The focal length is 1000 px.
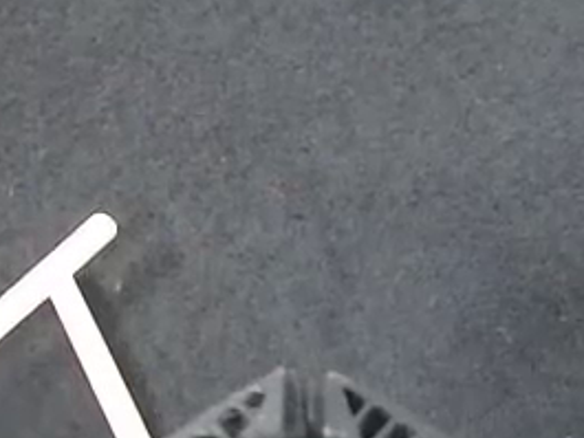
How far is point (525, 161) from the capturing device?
198mm

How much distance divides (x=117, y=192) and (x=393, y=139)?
5.9 cm

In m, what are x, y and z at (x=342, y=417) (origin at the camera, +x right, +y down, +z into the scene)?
(0.006, 0.024, 0.122)

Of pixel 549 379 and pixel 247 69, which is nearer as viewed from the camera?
pixel 549 379

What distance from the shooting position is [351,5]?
220mm

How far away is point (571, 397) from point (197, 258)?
79mm

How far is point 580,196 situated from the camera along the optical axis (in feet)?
0.634

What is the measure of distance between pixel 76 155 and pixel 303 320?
64 millimetres

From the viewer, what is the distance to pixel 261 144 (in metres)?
0.213

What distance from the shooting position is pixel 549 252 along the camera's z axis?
0.625 ft

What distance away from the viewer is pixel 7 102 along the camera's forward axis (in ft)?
0.754

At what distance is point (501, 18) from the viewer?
0.693 ft

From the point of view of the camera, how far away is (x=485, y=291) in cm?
19.1

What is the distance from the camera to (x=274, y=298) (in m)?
0.199

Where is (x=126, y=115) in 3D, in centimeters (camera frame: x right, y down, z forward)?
(-3.6, -2.2, 22.2)

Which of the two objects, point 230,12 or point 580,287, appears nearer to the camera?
point 580,287

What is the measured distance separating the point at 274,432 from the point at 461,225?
0.087 meters

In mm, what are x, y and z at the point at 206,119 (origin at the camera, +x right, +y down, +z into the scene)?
(-18, -21, 217)
